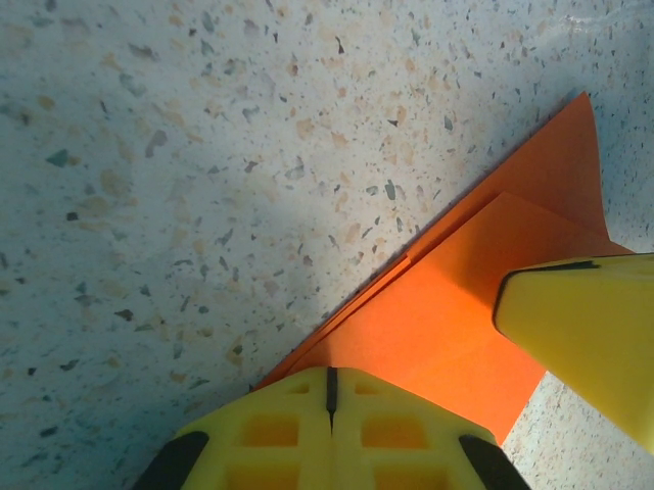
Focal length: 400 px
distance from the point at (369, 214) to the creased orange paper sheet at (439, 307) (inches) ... 1.5
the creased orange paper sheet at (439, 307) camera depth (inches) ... 4.5
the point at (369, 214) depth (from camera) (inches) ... 3.7
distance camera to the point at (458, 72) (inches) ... 4.1
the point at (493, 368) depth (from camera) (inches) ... 5.5
